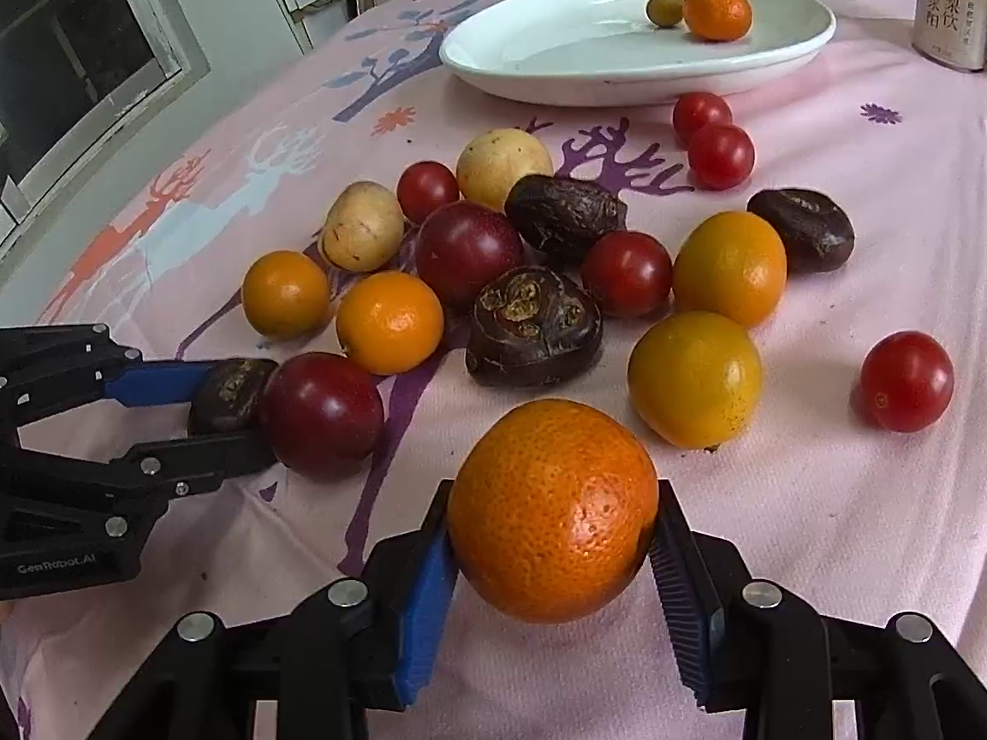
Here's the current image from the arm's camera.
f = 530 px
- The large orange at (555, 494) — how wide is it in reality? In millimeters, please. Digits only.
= 39
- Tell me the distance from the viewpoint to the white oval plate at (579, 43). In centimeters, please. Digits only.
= 32.6
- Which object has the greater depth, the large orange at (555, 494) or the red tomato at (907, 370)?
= red tomato
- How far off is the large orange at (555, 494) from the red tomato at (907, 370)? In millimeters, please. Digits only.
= 104
